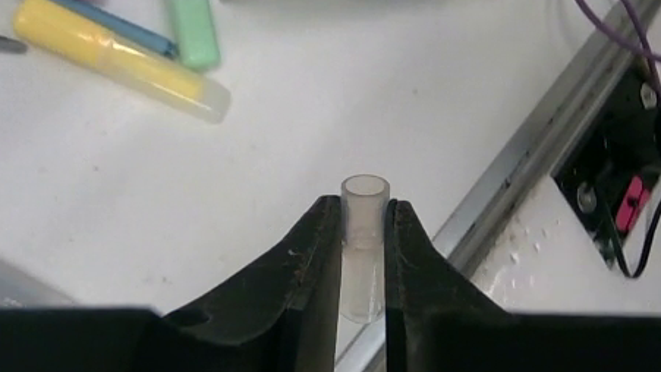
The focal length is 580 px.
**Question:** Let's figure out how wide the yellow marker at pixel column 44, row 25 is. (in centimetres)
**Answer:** 2.3 centimetres wide.

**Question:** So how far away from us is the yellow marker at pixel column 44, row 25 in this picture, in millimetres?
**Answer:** The yellow marker at pixel column 44, row 25 sits about 292 millimetres away.

